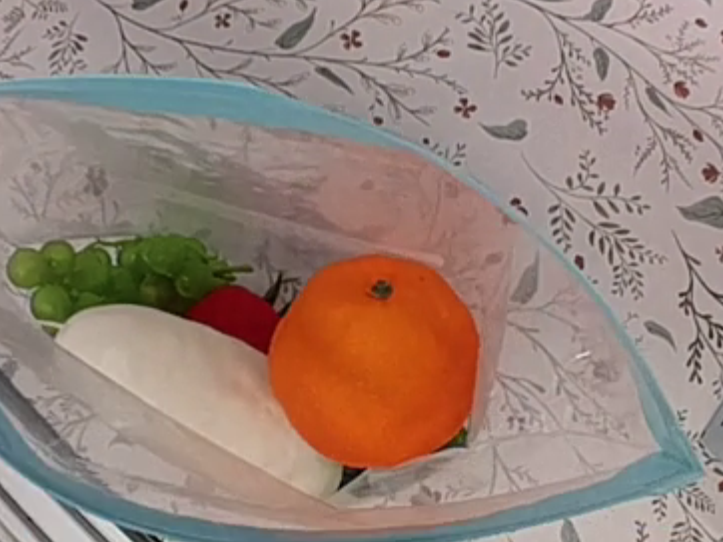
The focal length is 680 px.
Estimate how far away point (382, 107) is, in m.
0.398
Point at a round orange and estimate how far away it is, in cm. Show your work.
Location: (376, 349)
Opposite edges: (373, 257), (373, 467)
Apparent size = 467 - 257 = 210 px
Actual size ≈ 7.1 cm
Distance from the camera = focal length × actual size / apparent size = 680 × 7.1 / 210 = 23.0 cm
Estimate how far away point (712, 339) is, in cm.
34.3
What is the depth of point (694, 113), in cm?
36.7
